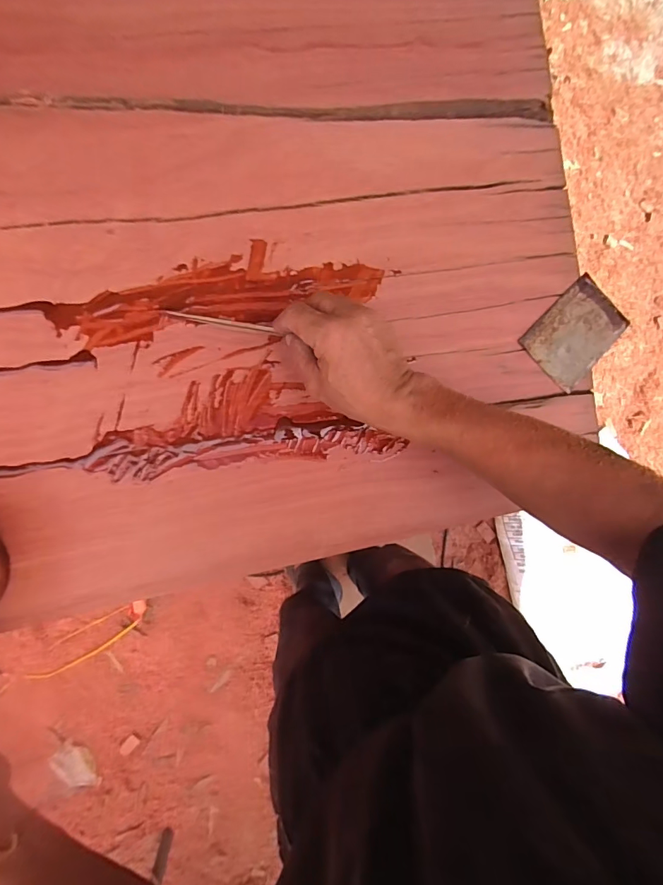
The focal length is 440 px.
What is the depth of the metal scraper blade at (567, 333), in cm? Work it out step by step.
Edges: (610, 300), (541, 370)
Actual size ≈ 10.5 cm
Size in the image = √((610 − 541)² + (370 − 300)²) = 98 px
Distance from the camera = focal length × actual size ÷ size in the image = 440 × 10.5 ÷ 98 = 47.1 cm
